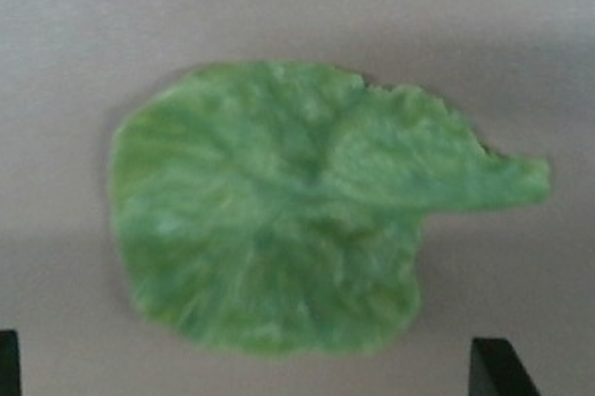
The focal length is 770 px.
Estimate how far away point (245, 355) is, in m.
0.277
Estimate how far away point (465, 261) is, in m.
0.277
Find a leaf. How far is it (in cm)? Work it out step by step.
Location: (276, 186)
Edges: (113, 207), (501, 207)
Apparent size = 501 - 113 = 388 px
Physical size ~ 13.8 cm
Distance from the camera = focal length * physical size / apparent size = 770 * 13.8 / 388 = 27.4 cm
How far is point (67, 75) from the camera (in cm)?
26.9
